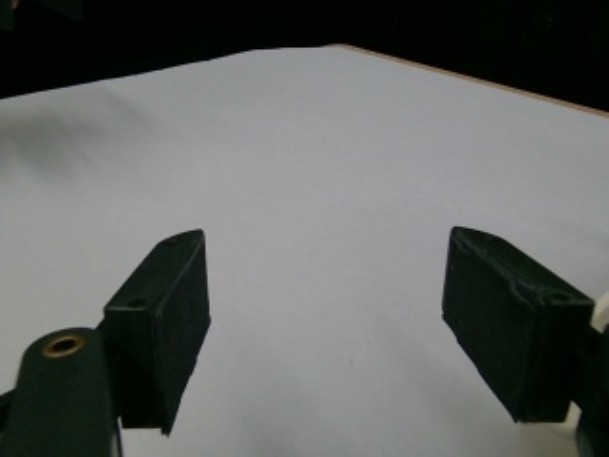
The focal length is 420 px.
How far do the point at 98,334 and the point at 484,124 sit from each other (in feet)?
1.259

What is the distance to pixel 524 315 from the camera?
0.071m

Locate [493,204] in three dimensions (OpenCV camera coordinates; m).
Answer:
(0.122, -0.015, 0.271)

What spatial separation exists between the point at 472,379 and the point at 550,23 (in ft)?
5.234

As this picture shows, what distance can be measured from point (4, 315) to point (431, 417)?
20.0 cm

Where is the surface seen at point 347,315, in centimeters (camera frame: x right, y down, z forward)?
(2.0, 4.1, 19.7)

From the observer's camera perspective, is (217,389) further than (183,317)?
Yes

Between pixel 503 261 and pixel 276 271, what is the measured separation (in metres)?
0.152

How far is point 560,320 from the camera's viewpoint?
0.067 m

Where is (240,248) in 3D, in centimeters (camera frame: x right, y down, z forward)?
(-3.7, 1.1, 23.7)

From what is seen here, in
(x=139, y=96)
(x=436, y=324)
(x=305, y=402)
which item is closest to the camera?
(x=305, y=402)

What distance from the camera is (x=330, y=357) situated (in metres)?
0.178

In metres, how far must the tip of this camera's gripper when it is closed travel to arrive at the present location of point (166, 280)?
0.050

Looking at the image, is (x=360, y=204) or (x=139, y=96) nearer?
(x=360, y=204)

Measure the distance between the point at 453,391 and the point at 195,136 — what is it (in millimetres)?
290

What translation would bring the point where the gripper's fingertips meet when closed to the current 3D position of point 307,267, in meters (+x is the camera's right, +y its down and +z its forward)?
(-0.004, 0.014, 0.111)

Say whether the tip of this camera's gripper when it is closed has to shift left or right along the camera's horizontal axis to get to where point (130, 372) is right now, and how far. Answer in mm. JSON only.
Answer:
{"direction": "left", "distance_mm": 34}

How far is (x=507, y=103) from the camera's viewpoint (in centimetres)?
41.6

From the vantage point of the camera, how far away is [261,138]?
0.358m

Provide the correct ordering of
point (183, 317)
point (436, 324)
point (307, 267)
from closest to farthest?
point (183, 317), point (436, 324), point (307, 267)

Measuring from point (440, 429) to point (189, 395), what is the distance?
0.096 metres

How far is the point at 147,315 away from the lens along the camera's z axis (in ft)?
0.213

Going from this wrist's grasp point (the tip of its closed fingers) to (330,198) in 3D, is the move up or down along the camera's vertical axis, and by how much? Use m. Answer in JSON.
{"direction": "up", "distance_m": 0.026}

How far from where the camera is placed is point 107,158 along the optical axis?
0.329 meters

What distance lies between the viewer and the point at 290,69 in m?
0.519

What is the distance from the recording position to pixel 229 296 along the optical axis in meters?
0.207

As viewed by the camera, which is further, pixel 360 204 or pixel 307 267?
pixel 360 204
